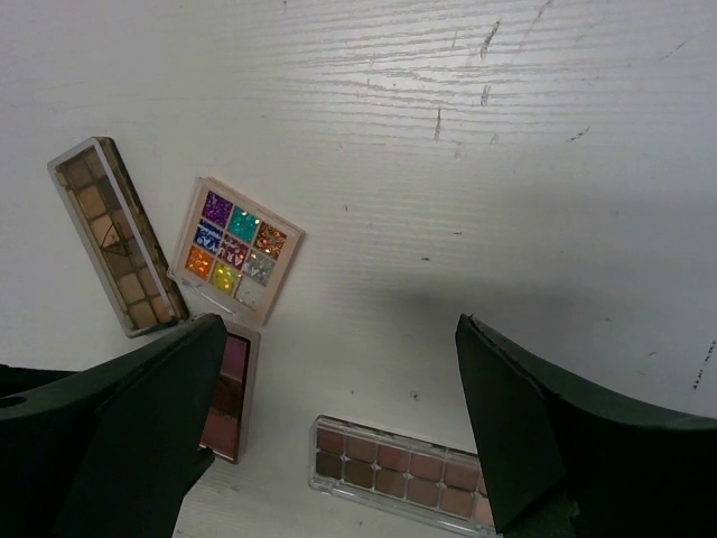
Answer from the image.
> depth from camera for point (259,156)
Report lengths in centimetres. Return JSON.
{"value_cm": 24.9}
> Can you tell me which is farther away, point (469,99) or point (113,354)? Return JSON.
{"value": "point (113,354)"}
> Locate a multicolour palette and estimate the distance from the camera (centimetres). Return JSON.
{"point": [236, 248], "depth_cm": 26.4}
